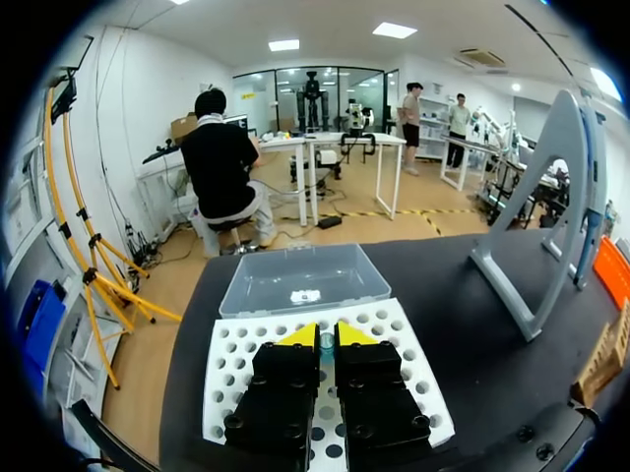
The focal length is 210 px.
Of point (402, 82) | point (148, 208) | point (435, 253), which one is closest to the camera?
point (435, 253)

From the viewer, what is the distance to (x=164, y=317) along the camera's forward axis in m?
1.008

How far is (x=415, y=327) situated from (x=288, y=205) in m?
2.118

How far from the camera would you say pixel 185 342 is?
0.167m

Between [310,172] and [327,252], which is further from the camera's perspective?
[310,172]

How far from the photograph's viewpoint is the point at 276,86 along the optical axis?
13.262ft

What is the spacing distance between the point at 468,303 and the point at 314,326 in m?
0.197

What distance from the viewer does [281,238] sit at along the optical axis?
5.511ft

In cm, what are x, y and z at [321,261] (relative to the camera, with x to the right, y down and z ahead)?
(-0.4, 1.6, 23.0)

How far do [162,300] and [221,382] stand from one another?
1.550 metres

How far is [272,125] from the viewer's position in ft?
15.471

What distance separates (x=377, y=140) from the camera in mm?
1409

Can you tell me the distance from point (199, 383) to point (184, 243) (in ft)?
6.475

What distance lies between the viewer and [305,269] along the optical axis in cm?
22.8

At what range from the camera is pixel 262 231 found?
61.06 inches

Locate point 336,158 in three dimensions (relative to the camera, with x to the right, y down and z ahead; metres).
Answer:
(0.154, -1.267, 2.842)

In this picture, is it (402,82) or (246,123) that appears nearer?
(246,123)

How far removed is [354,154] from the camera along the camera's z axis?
406.3 cm

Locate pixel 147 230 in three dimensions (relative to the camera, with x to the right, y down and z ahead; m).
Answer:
(-1.845, -0.163, 1.576)

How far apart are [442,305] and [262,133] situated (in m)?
5.830

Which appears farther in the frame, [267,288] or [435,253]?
[435,253]

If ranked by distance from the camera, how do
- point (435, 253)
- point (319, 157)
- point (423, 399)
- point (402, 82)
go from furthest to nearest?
point (402, 82), point (319, 157), point (435, 253), point (423, 399)

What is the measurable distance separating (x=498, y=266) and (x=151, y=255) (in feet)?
7.701
